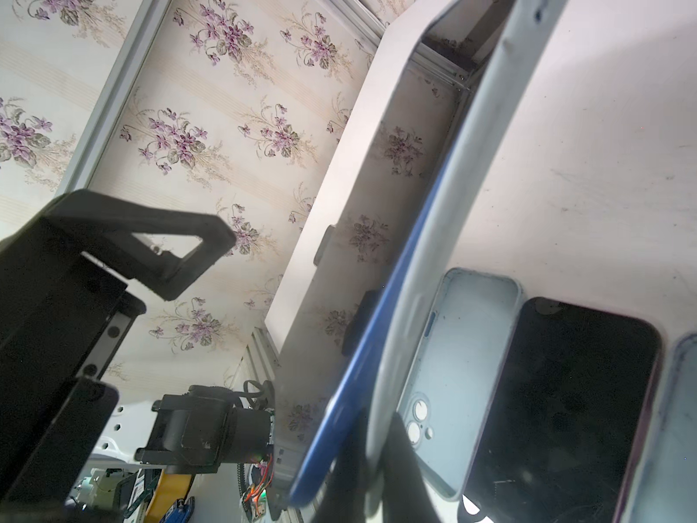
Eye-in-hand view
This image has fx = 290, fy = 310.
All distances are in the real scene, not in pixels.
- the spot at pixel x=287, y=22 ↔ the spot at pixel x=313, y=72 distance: 102 mm
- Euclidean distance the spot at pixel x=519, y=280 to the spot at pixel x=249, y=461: 397 mm
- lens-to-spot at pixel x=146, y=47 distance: 545 mm
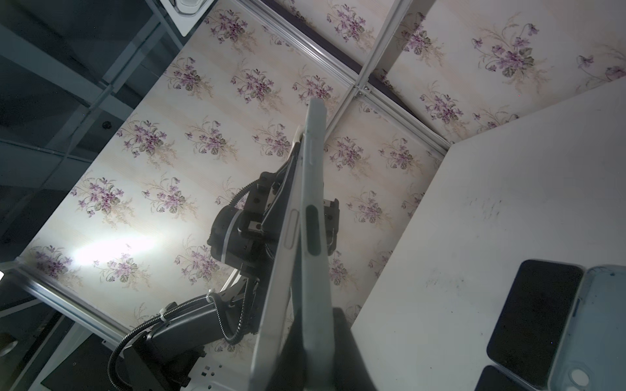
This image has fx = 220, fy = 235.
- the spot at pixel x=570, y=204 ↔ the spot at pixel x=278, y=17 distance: 885 mm
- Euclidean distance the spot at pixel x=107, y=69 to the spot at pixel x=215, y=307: 2735 mm
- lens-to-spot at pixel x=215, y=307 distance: 315 mm
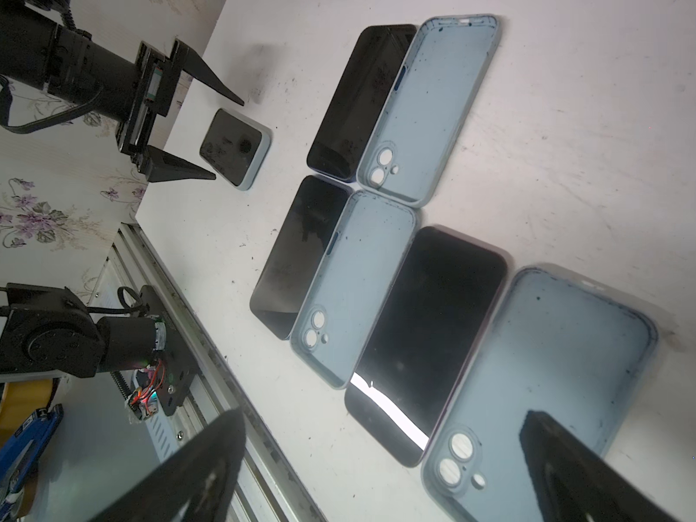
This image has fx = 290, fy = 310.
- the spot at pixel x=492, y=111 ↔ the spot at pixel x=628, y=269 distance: 133 mm
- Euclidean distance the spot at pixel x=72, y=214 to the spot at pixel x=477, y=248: 704 mm
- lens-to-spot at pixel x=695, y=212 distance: 131 mm
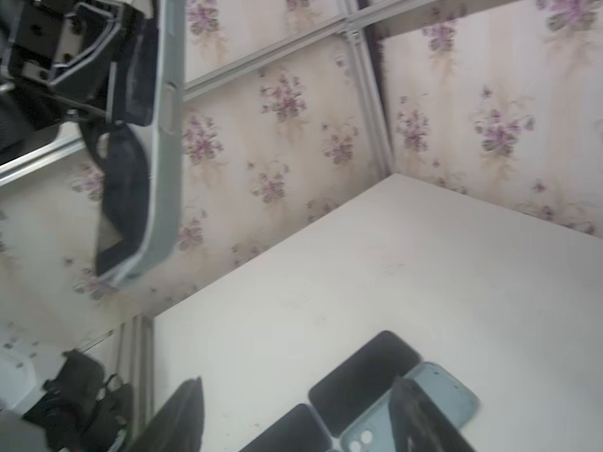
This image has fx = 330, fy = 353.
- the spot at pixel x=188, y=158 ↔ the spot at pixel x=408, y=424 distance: 734 mm
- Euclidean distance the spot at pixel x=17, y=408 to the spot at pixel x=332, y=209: 730 mm
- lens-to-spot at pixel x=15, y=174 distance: 582 mm
